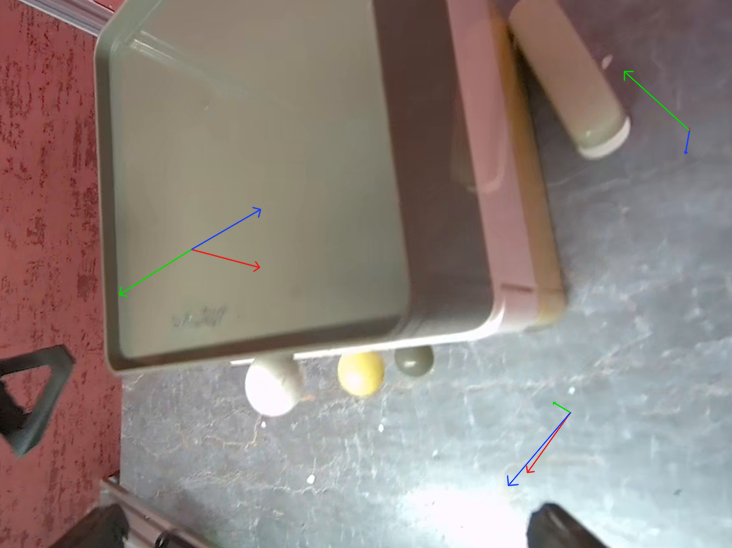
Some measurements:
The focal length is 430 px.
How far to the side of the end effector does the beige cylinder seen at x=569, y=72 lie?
14.8 cm right
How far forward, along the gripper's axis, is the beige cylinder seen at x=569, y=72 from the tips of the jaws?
22.1 cm
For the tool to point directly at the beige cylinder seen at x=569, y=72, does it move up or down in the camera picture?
up
